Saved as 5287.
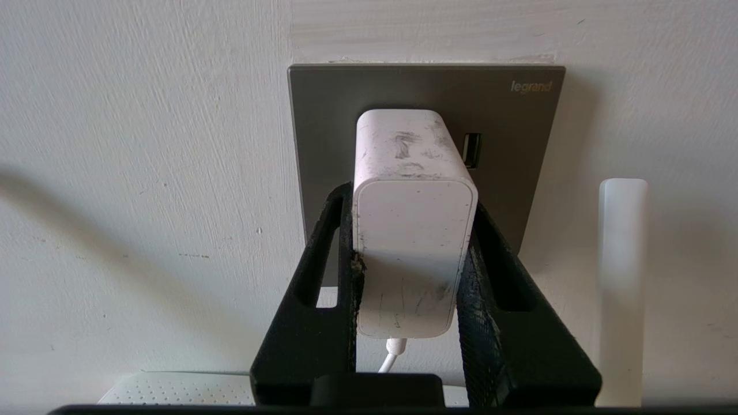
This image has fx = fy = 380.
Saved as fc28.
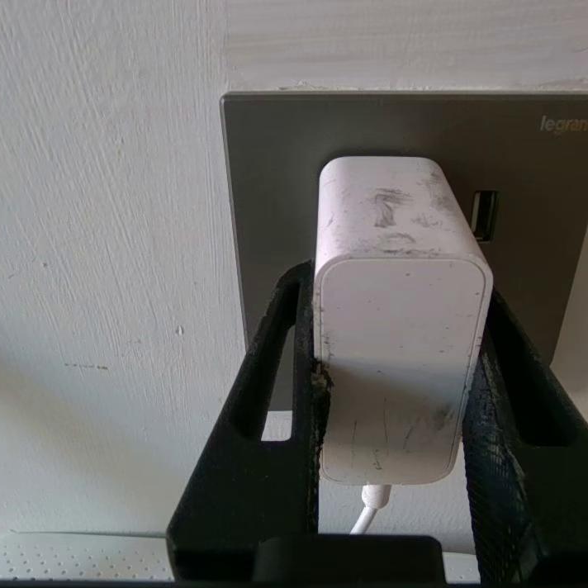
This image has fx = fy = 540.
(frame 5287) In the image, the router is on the left.
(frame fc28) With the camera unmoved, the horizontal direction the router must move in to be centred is right.
